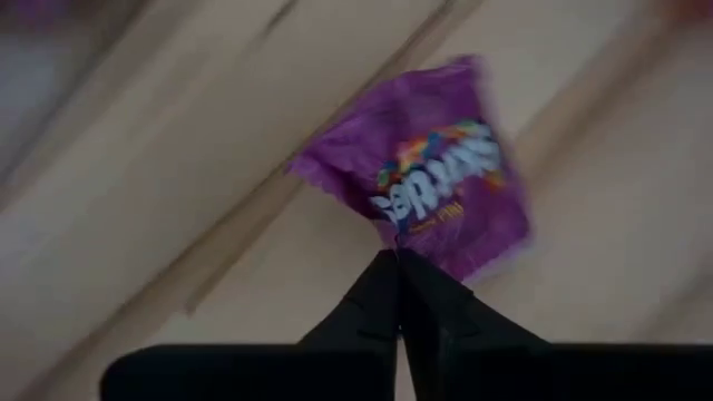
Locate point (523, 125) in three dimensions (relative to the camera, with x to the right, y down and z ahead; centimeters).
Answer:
(6.0, -2.9, 13.1)

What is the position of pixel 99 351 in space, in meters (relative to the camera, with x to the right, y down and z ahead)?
(-0.093, 0.053, 0.128)

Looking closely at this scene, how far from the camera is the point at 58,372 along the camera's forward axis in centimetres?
12.8

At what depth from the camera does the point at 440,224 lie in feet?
0.374

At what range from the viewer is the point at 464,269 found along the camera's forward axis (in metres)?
0.118

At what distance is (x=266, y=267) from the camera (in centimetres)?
13.0

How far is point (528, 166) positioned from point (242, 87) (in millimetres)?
106

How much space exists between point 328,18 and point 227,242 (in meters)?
0.085

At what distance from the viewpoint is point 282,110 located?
12.5 centimetres

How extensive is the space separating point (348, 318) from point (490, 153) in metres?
0.076

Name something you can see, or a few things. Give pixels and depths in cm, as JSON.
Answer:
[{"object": "purple packet", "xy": [429, 195], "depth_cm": 11.3}]

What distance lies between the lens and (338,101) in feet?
0.413

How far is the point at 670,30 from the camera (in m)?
0.132

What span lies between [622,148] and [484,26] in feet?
0.228

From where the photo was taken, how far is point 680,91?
5.27 inches
